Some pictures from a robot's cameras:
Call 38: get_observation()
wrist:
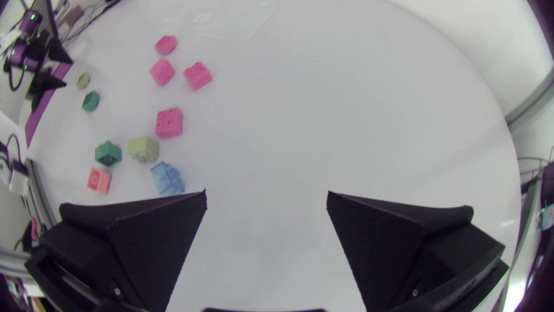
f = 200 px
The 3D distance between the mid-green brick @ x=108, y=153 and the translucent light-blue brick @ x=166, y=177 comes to 11.0 centimeters.
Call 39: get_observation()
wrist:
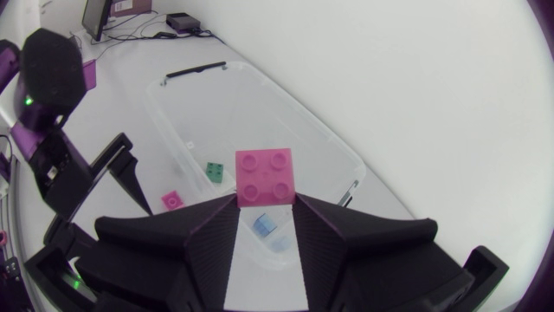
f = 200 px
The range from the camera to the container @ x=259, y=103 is 33.2 centimeters.
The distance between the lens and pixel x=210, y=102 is 33.6 centimeters.
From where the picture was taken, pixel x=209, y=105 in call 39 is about 33.7 centimeters away.
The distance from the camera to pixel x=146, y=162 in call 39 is 33.9 centimeters.
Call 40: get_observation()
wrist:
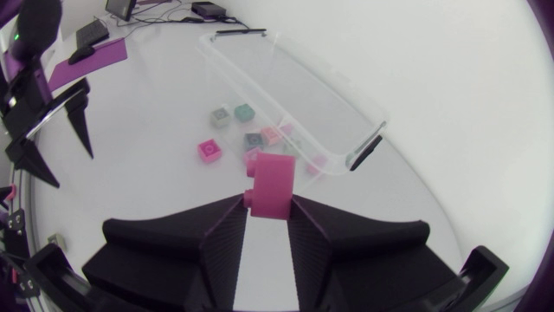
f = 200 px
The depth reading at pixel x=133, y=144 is 31.0 centimeters.
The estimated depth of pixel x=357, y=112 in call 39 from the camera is 49.5 centimeters.
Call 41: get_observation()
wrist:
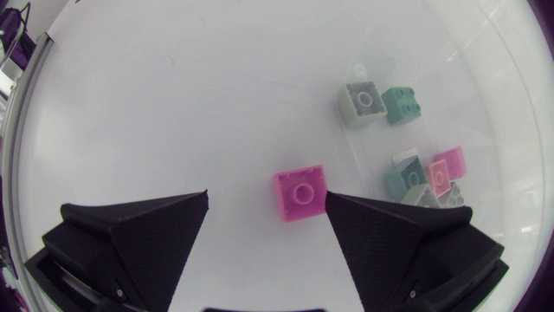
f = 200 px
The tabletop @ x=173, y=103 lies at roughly 14.7 centimeters from the camera.
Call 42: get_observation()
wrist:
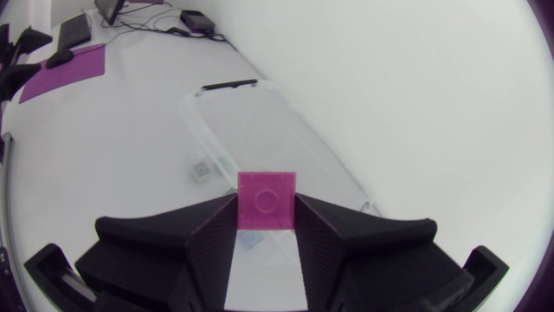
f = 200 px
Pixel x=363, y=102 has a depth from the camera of 50.0 centimeters.
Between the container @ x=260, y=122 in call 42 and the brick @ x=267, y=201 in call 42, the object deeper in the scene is the container.
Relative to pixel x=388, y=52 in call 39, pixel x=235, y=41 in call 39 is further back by 36.5 centimeters.
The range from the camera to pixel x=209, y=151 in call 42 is 20.5 centimeters.
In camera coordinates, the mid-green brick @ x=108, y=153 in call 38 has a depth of 19.7 centimeters.
